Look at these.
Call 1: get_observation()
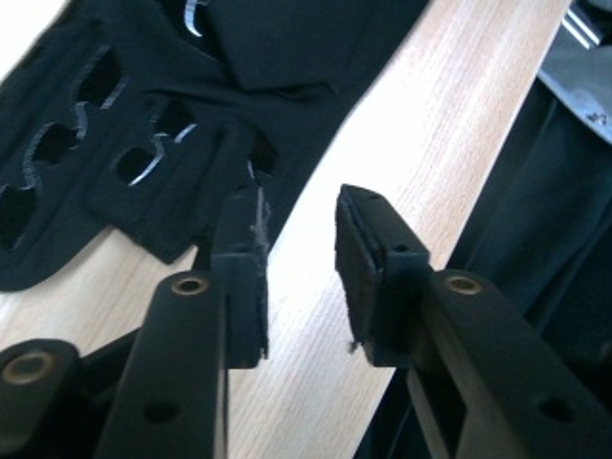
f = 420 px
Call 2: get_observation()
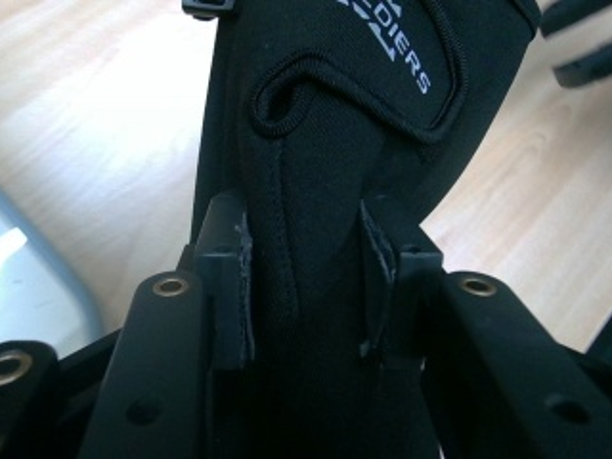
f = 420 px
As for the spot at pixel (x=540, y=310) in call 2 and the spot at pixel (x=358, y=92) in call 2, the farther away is the spot at pixel (x=540, y=310) in call 2.
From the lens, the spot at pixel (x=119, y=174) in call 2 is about 9.4 in away.
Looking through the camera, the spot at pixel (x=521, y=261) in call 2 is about 11.7 in away.
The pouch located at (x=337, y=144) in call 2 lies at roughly 3.8 in from the camera.
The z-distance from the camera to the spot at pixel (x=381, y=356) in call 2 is 3.5 in.
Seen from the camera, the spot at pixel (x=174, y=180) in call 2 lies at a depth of 9.7 in.
